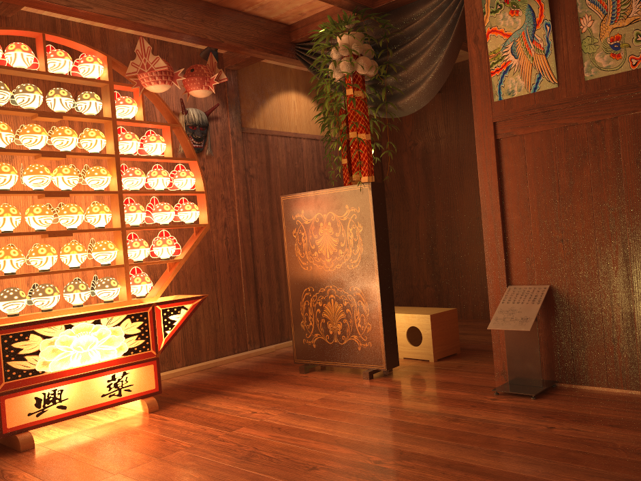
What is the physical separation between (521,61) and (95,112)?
97.4 inches

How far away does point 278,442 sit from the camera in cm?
280

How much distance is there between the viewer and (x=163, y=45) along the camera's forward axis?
4718 millimetres

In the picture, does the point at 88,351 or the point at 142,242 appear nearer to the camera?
the point at 88,351

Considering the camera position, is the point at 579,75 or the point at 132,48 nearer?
the point at 579,75

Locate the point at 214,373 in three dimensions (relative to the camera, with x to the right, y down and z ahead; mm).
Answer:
(-778, 976, 4522)

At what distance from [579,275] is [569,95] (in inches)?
37.5

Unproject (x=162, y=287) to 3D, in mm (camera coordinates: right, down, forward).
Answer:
(-989, 293, 3885)

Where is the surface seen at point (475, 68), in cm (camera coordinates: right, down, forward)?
(91, -100, 345)

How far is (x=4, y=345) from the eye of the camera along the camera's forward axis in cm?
312

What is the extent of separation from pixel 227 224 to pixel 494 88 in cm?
254

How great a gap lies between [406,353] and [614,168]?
201cm

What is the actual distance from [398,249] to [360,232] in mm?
2656

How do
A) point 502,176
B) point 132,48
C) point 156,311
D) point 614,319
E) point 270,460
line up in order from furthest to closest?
point 132,48
point 156,311
point 502,176
point 614,319
point 270,460

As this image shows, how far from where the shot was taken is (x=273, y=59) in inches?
178

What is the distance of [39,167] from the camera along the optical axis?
3412 mm

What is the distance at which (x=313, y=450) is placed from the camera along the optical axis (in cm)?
264

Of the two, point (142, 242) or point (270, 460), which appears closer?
point (270, 460)

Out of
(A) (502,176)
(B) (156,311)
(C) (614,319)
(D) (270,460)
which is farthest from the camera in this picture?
(B) (156,311)

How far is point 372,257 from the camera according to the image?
3822 mm

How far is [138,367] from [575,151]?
2.74m

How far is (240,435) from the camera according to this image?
2964mm

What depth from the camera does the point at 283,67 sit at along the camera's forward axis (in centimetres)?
558
